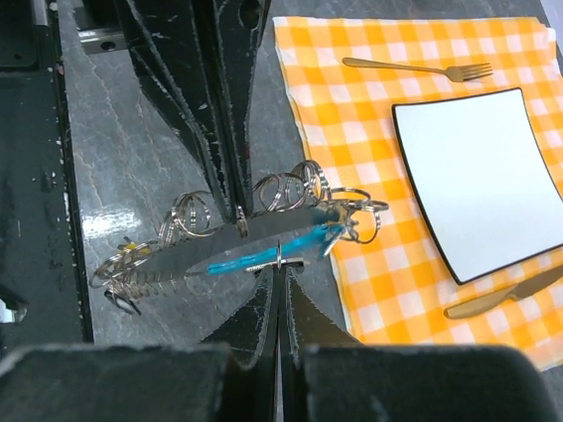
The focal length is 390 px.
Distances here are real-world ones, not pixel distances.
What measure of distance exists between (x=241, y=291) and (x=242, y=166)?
9.16 inches

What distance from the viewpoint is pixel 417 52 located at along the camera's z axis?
1.661 feet

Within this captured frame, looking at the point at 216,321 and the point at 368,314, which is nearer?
the point at 216,321

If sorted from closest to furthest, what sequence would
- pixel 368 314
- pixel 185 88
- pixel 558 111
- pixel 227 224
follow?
pixel 185 88, pixel 227 224, pixel 368 314, pixel 558 111

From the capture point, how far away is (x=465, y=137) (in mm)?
472

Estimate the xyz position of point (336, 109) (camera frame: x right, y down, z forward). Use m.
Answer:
(0.062, -0.115, 0.444)

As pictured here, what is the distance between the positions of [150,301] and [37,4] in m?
0.312

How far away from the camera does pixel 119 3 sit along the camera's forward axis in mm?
136

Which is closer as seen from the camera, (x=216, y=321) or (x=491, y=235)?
(x=216, y=321)

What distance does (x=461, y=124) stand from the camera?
474mm

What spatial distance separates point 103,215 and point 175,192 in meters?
0.067

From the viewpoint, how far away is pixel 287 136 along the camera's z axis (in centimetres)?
42.3

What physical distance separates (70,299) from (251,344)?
0.985ft

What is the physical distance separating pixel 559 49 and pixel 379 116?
386 millimetres

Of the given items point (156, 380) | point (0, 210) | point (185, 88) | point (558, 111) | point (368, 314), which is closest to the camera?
point (156, 380)

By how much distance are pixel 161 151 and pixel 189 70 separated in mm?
266

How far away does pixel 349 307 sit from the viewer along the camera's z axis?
15.11 inches

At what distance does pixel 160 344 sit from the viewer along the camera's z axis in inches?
13.08

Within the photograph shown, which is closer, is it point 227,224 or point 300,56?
point 227,224

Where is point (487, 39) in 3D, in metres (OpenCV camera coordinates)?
(0.293, -0.245, 0.551)

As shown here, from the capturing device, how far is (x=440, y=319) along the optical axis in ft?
1.348

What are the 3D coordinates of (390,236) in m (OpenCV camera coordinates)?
(0.118, 0.028, 0.419)

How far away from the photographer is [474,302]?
42.6 cm
